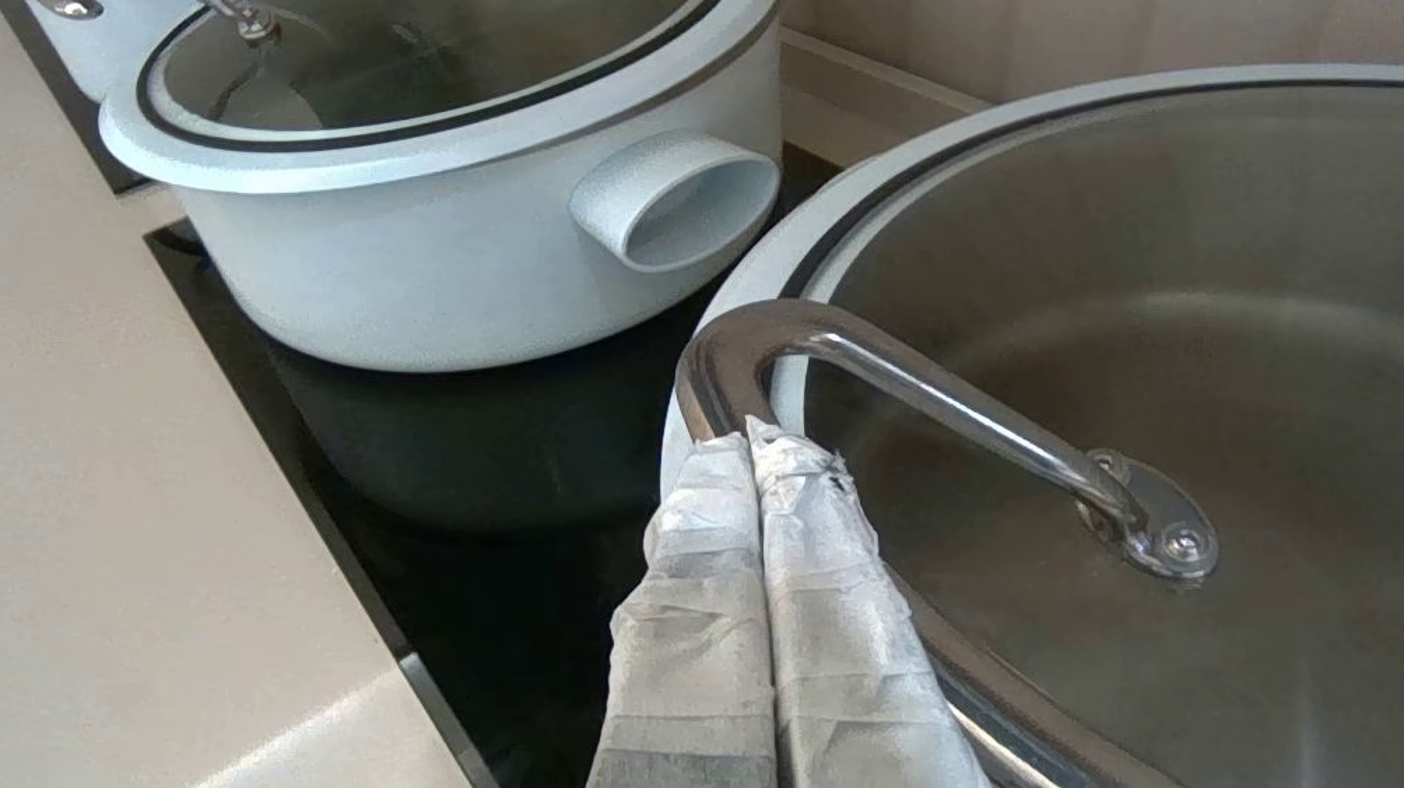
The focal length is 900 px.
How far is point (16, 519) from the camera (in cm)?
40.0
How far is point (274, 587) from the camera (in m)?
0.35
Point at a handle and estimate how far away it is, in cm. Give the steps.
Location: (674, 197)
Edges: (596, 238), (763, 155)
Apparent size = √((763 - 596)² + (238 - 155)²) = 186 px
Actual size ≈ 7.5 cm
Distance = focal length × actual size / apparent size = 900 × 7.5 / 186 = 36.3 cm
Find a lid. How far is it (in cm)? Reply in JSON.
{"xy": [371, 71], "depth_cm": 46.3}
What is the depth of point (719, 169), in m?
0.35
